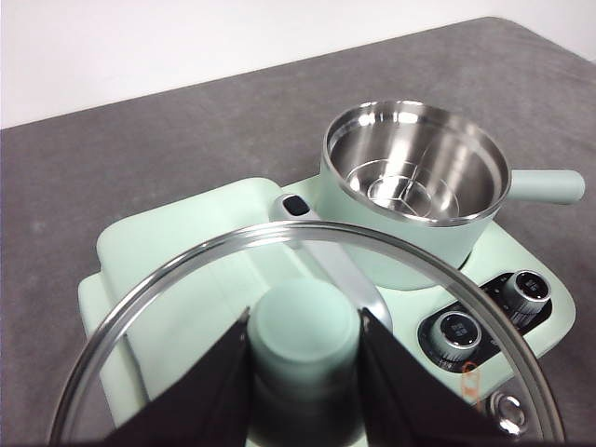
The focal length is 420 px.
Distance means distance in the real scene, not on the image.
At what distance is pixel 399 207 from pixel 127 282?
0.821 feet

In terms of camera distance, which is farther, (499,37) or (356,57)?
(499,37)

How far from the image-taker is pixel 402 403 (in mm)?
75

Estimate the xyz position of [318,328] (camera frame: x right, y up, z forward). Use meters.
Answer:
(0.004, -0.027, 0.108)

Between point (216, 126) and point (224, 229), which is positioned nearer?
point (224, 229)

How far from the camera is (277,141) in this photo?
1.903 feet

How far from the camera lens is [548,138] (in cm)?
63.3

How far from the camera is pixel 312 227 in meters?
0.186

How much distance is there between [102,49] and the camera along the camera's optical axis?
55.9cm

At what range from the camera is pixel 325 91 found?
26.53 inches

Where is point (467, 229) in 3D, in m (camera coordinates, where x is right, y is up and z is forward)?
(0.122, -0.004, 0.321)

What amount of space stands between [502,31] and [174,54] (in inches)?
26.19

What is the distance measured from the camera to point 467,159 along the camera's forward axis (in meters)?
0.394

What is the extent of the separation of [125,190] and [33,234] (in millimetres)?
103

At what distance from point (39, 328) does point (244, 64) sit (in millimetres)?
486

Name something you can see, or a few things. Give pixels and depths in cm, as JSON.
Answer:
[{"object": "small steamer", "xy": [413, 182], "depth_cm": 42.1}]

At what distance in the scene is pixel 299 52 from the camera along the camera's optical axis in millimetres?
725
